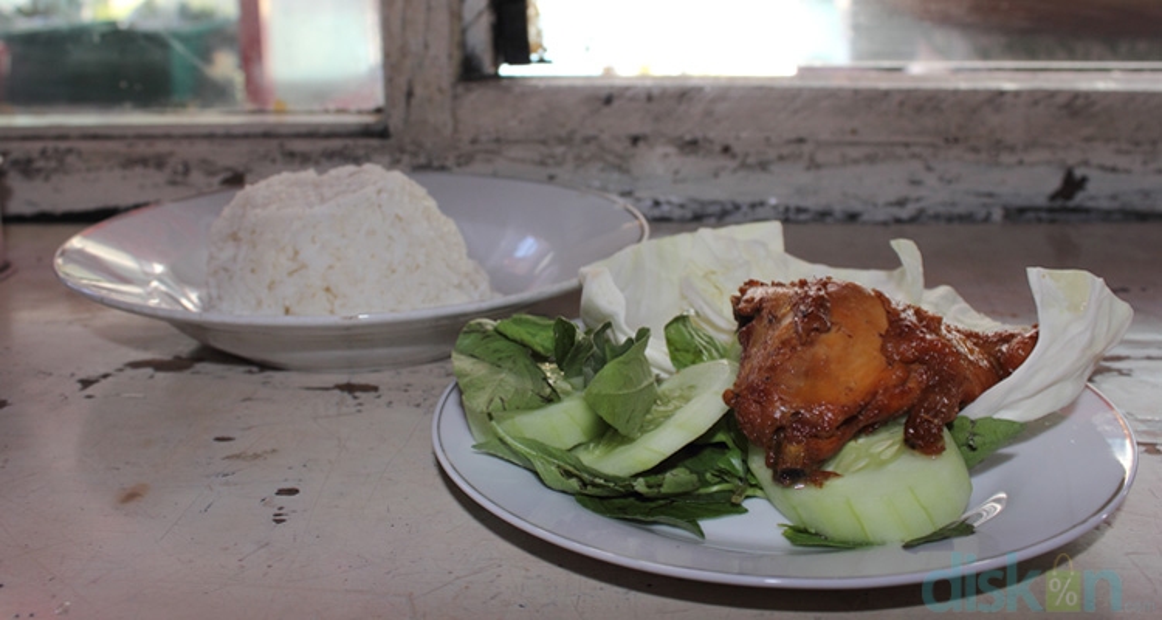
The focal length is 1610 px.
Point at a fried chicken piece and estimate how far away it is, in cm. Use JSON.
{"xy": [854, 371], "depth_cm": 50.0}
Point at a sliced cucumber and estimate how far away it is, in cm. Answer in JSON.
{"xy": [876, 490], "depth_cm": 49.4}
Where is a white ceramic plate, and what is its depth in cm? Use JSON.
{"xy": [755, 541], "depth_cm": 51.0}
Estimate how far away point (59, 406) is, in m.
0.660
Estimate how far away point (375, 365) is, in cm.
67.8
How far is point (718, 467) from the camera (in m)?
0.533
